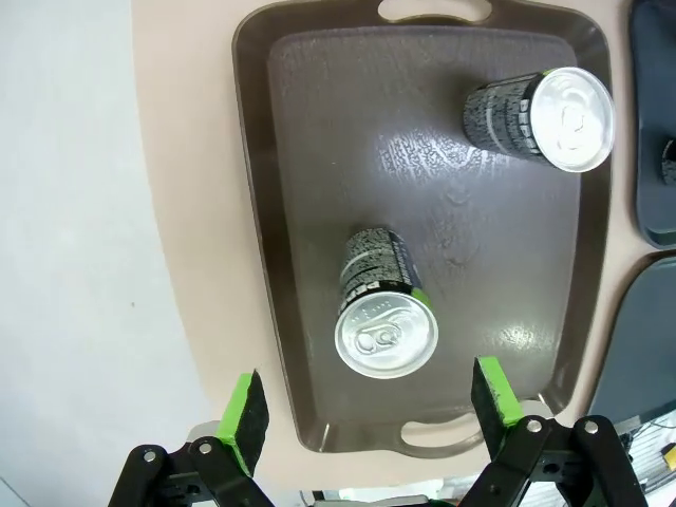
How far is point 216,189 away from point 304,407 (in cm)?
21.3

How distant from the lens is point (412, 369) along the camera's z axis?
195 mm

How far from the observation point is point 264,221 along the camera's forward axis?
26.8 centimetres

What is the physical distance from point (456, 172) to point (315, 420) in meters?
0.27

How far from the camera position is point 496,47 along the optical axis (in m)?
0.24

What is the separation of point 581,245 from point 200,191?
0.33 meters

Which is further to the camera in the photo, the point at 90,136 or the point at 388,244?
the point at 90,136

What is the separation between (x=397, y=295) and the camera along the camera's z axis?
181 mm

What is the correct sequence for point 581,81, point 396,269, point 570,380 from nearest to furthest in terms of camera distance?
point 581,81 < point 396,269 < point 570,380

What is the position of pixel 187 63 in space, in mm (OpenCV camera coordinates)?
(-113, -146, 245)

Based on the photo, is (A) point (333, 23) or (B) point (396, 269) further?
(A) point (333, 23)

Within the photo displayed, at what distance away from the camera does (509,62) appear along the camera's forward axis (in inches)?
9.54

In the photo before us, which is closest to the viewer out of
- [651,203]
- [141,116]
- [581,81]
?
[581,81]

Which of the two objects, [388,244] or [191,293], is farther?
[191,293]

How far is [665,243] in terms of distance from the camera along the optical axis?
297mm

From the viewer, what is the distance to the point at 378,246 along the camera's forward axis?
240 millimetres

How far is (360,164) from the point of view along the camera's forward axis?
0.895 ft

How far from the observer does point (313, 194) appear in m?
0.28

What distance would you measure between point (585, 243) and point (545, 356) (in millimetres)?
123

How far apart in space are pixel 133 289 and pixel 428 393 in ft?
1.05

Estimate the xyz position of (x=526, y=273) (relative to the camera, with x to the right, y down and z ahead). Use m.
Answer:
(0.164, 0.012, 0.305)

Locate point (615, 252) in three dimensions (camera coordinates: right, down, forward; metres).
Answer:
(0.269, -0.006, 0.304)

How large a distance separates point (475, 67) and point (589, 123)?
0.404 feet
